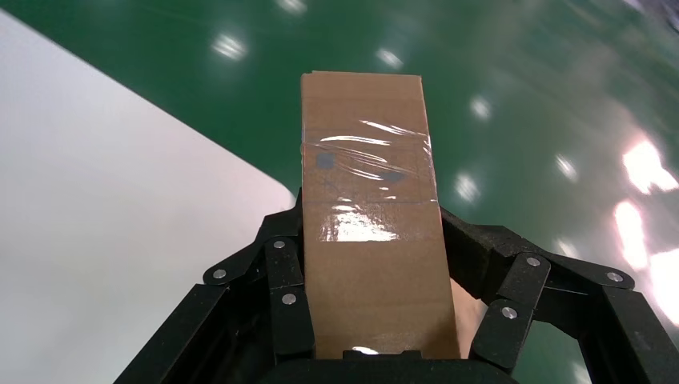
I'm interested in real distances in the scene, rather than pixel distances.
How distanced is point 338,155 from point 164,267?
14.4 centimetres

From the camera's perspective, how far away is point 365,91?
142mm

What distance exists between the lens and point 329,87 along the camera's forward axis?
0.141 m

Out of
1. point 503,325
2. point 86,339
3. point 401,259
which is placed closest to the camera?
point 503,325

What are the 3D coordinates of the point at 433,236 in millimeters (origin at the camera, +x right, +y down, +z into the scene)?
(33, 15, 125)

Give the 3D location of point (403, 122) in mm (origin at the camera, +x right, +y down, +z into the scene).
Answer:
(25, -30, 140)

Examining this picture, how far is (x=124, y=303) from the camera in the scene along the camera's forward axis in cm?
19.5

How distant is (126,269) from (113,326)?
31 millimetres

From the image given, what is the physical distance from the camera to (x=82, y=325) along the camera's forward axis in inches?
7.28

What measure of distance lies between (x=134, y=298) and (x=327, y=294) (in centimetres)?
14.3

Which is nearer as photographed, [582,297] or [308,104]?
[582,297]

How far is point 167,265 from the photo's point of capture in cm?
21.0

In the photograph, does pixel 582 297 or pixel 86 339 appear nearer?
pixel 582 297

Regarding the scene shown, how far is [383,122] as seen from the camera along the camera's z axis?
0.454ft

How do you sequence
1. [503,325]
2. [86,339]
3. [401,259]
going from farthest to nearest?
[86,339] → [401,259] → [503,325]

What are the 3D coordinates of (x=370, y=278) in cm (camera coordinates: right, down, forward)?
(1.0, 2.8, 11.7)

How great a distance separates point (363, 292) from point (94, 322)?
162 mm

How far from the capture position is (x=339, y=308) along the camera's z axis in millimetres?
113

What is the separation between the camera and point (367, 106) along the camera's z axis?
0.460 feet

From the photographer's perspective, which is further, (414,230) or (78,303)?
(78,303)

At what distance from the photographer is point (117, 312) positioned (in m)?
0.192

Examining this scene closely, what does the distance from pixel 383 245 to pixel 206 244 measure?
5.63 inches

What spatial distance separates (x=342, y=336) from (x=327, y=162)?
0.060 meters
